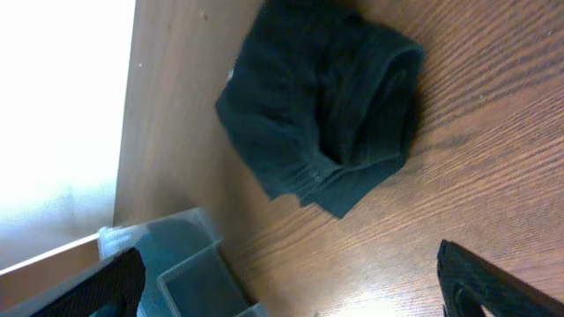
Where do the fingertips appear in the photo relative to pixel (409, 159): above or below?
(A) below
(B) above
A
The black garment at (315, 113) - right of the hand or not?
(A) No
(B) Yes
B
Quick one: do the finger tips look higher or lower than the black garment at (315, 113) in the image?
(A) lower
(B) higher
A
